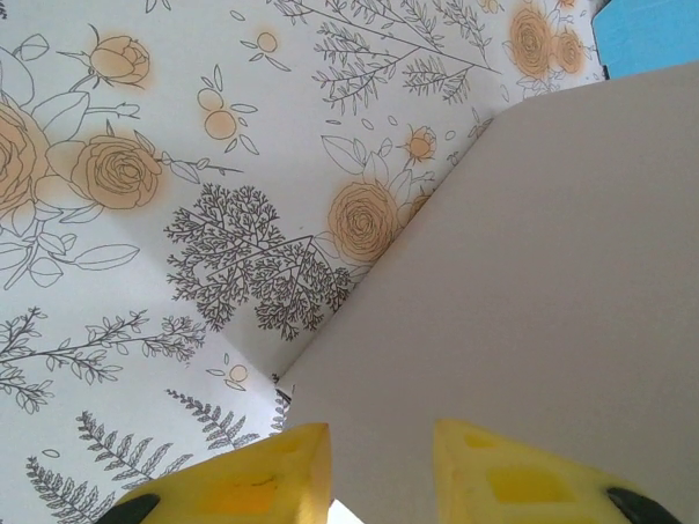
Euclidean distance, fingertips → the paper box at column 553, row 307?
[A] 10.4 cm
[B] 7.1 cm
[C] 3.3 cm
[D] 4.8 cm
B

